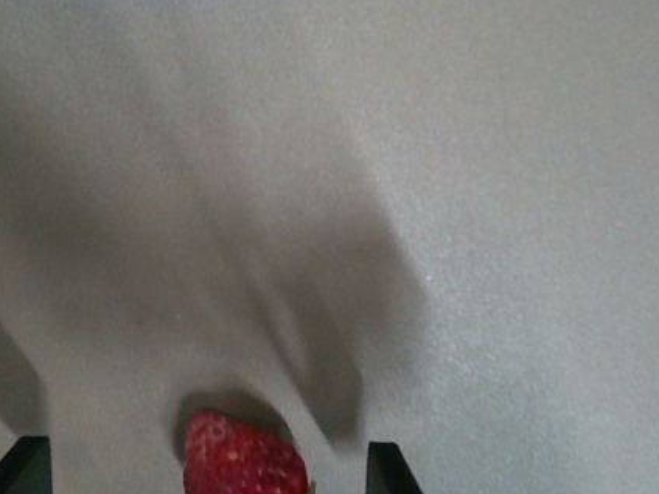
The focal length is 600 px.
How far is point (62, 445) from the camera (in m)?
0.160
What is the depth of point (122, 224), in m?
0.142
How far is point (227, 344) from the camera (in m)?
0.151
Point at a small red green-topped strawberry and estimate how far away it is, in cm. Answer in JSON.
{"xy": [247, 488], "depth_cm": 14.2}
